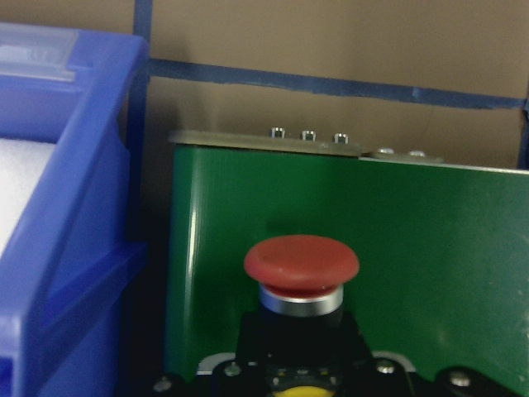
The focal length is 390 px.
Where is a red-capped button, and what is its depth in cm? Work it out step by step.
Pixel: (302, 265)
Opposite edges: (245, 265), (359, 265)
Size in the image = 359 - 245 = 114 px
Real size: about 4.1 cm
Distance from the camera = focal length * real size / size in the image = 390 * 4.1 / 114 = 14.0 cm
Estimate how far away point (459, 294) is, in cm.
18.5
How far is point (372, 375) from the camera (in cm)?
10.9
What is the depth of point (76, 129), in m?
0.134
